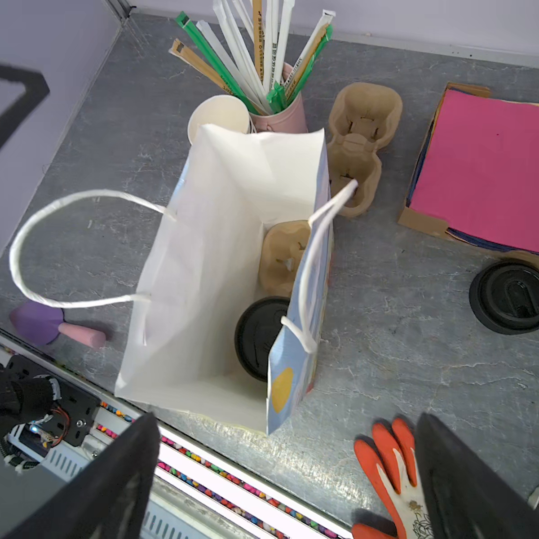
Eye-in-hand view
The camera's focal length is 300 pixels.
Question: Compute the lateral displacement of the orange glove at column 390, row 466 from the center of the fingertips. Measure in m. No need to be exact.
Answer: Close to 0.14 m to the right.

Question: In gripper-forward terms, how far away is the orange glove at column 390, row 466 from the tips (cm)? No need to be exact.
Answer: 17 cm from the fingertips.

